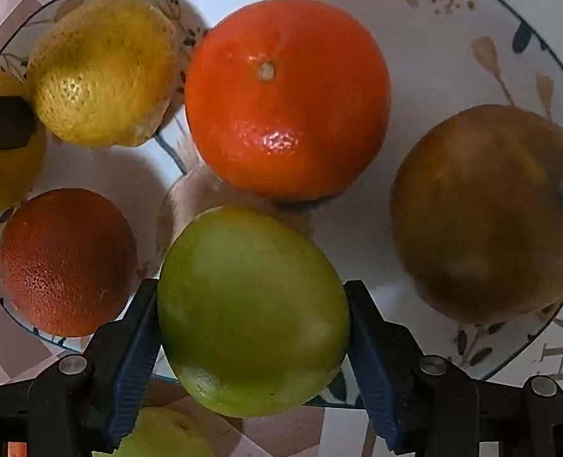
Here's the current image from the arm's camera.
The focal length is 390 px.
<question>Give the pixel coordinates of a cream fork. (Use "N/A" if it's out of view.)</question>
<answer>N/A</answer>
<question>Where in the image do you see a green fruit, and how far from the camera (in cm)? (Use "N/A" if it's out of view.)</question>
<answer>(251, 309), 9.0 centimeters</answer>
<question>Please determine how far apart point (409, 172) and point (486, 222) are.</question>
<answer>Approximately 2.7 centimeters.</answer>
